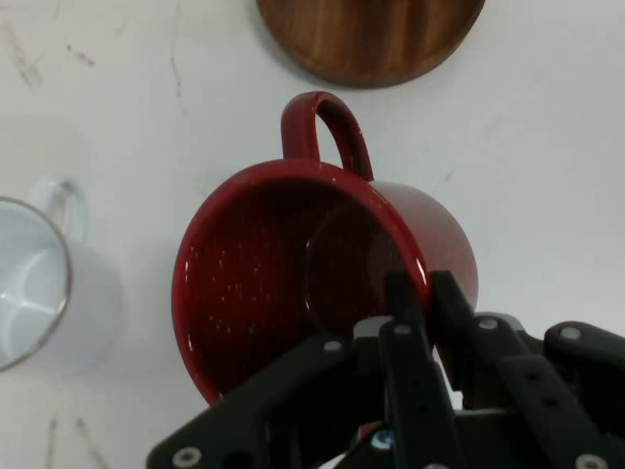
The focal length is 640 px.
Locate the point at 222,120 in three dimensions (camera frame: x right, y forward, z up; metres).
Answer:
(-0.054, 0.390, 0.069)

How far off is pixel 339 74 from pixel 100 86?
148 millimetres

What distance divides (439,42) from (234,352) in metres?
0.236

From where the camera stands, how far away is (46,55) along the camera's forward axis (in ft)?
1.356

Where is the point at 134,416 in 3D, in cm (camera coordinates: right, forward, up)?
(-9.4, 34.5, -9.6)

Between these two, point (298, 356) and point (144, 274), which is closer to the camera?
point (298, 356)

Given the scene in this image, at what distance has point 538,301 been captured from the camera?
1.127 feet

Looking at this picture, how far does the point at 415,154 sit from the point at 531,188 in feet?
0.221

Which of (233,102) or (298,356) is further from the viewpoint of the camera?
(233,102)

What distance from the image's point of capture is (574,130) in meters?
0.368

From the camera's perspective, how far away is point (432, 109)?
1.248 feet

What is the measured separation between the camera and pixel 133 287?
366mm

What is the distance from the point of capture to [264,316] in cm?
25.0

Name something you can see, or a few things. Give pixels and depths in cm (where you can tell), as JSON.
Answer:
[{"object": "glass mug", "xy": [24, 288]}, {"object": "red mug", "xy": [298, 266], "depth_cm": 26.7}]

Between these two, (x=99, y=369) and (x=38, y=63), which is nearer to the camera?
(x=99, y=369)

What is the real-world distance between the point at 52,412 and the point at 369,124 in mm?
237

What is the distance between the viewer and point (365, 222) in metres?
0.258

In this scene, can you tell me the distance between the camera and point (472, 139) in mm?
373
